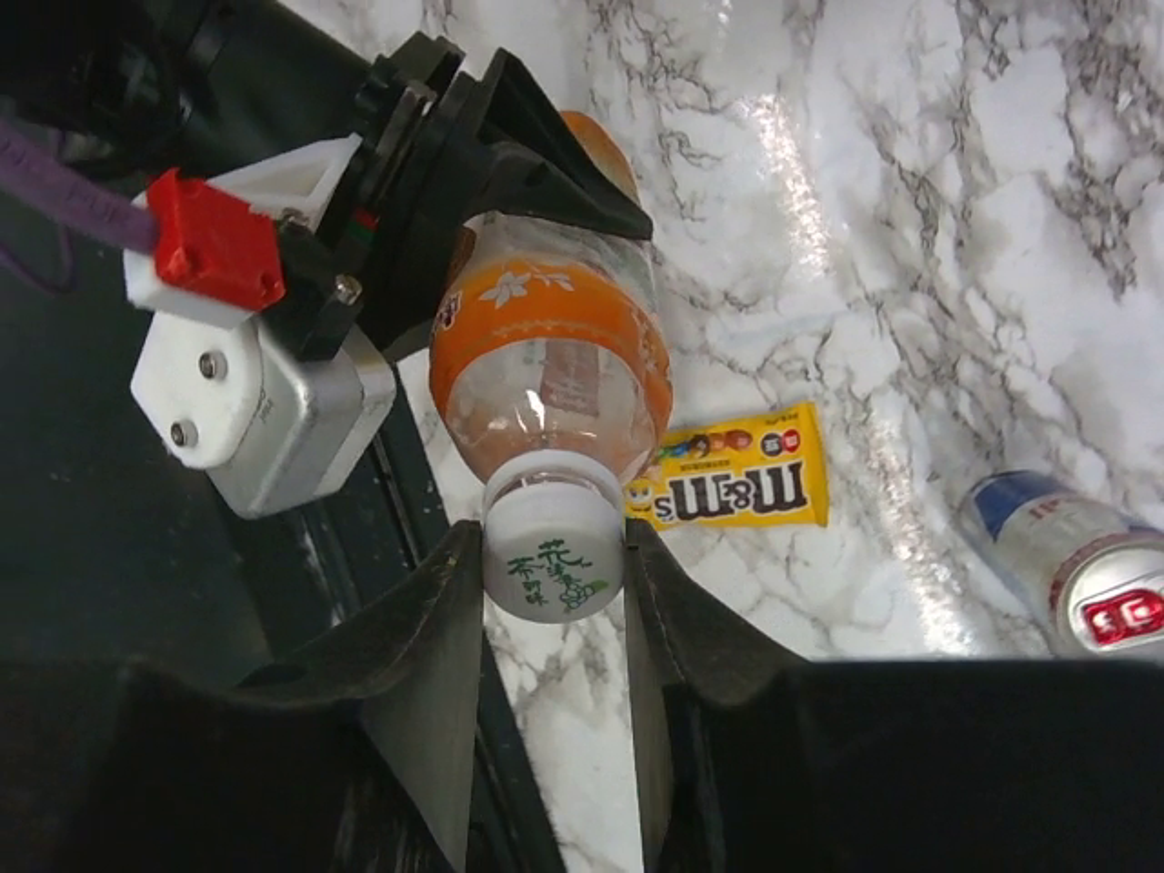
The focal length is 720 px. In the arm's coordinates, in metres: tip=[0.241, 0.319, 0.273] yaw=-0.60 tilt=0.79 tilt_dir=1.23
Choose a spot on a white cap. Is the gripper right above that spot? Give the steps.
White cap: at (551, 531)
Spot straight below the gripper: (557, 534)
Gap right in the image: about 0.004 m
Gap up in the image: about 0.004 m
Image right, in the arm's axes = (cos(yaw), sin(yaw)) = (cos(-0.60), sin(-0.60)) = (0.825, -0.565)
Image up, in the arm's axes = (-sin(yaw), cos(yaw)) = (0.565, 0.825)
Move = gap right * image right + gap up * image up = 0.004 * (0.825, -0.565) + 0.004 * (0.565, 0.825) = (0.006, 0.001) m
Target = tip + move = (0.241, 0.319) + (0.006, 0.001) = (0.247, 0.320) m
Length of the move = sqrt(0.006^2 + 0.001^2) = 0.006 m
Lined up (within 0.02 m)? 0.006 < 0.02, so yes
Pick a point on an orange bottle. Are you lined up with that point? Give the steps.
Orange bottle: at (551, 368)
Spot straight below the gripper: (557, 534)
Gap right in the image: about -0.007 m
Gap up in the image: about 0.034 m
Image right, in the arm's axes = (cos(yaw), sin(yaw)) = (cos(-0.60), sin(-0.60)) = (0.825, -0.565)
Image up, in the arm's axes = (-sin(yaw), cos(yaw)) = (0.565, 0.825)
Move = gap right * image right + gap up * image up = -0.007 * (0.825, -0.565) + 0.034 * (0.565, 0.825) = (0.013, 0.032) m
Target = tip + move = (0.241, 0.319) + (0.013, 0.032) = (0.254, 0.351) m
Length of the move = sqrt(0.013^2 + 0.032^2) = 0.035 m
Lined up (within 0.02 m)? 0.035 >= 0.02, so no
